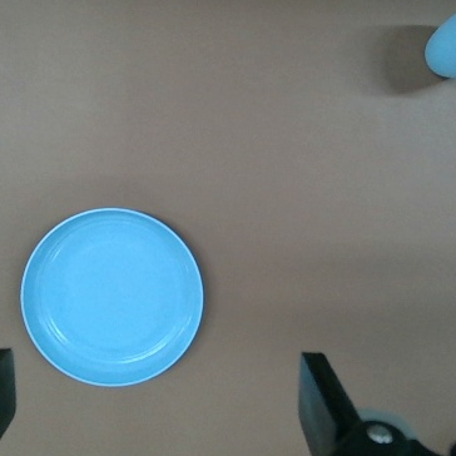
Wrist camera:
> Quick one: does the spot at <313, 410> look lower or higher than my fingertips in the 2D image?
Lower.
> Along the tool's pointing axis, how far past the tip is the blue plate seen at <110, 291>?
14.7 inches.
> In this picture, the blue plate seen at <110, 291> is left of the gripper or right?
Left.
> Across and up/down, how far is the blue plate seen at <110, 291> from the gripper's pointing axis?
3.1 inches left, 4.0 inches down.
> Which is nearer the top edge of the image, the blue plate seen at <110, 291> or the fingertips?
The blue plate seen at <110, 291>.
